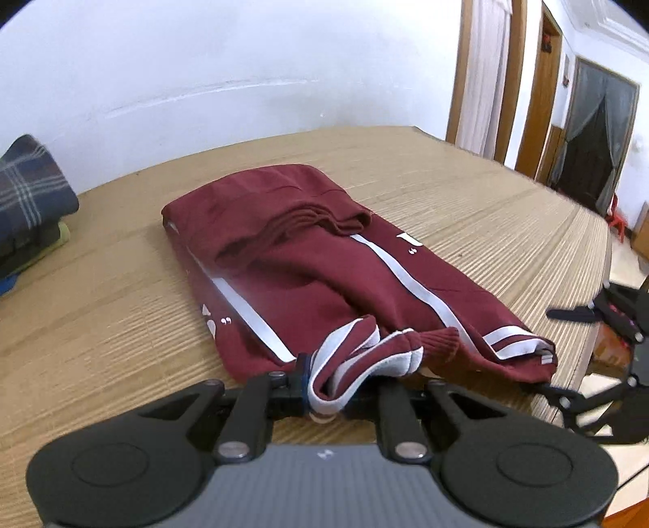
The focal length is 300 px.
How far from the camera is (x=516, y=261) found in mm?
363

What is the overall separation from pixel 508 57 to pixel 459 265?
5.821ft

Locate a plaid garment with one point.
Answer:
(29, 195)

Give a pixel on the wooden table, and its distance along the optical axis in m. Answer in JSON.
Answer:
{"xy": [101, 293], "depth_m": 0.281}

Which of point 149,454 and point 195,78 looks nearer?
point 149,454

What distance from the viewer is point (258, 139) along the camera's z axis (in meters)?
0.722

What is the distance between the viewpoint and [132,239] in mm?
361

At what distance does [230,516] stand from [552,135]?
3.361 metres

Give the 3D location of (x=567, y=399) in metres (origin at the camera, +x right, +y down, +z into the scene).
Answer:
(0.190, 0.090, 0.169)

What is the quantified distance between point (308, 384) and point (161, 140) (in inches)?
28.69

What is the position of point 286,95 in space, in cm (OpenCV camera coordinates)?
(-11.2, -52.1, 71.5)

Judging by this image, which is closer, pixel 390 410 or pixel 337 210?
pixel 390 410

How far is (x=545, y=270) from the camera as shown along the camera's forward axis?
353 millimetres

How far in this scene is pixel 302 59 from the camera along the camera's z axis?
2.200 ft

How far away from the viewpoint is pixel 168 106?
549mm

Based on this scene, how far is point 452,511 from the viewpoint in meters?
0.039

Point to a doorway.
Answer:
[587,134]

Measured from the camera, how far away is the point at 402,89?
3.008 ft

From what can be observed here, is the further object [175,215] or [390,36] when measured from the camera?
[390,36]

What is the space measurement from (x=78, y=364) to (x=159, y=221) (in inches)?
10.01
